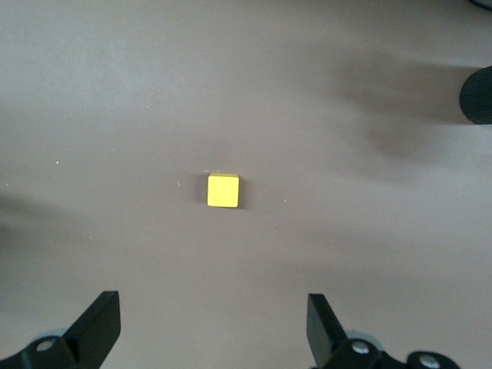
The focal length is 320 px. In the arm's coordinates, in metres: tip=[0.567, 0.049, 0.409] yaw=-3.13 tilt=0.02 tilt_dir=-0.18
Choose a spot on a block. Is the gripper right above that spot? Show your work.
Block: pixel (223, 191)
Going straight down, the gripper lands at: (232, 196)
Gap right in the image ≈ -0.015 m
Gap up in the image ≈ 0.007 m
Image right, in the arm's axes = (cos(yaw), sin(yaw)) = (cos(-3.13), sin(-3.13)) = (-1.000, -0.012)
Image up, in the arm's axes = (-sin(yaw), cos(yaw)) = (0.012, -1.000)
Move = gap right × image right + gap up × image up = -0.015 × (-1.000, -0.012) + 0.007 × (0.012, -1.000) = (0.015, -0.007) m
New position = tip + move = (0.567, 0.049) + (0.015, -0.007) = (0.582, 0.042) m
Length of the move = √(0.015² + (-0.007)²) = 0.017 m
Lined up (within 0.02 m)? 0.017 < 0.02, so yes
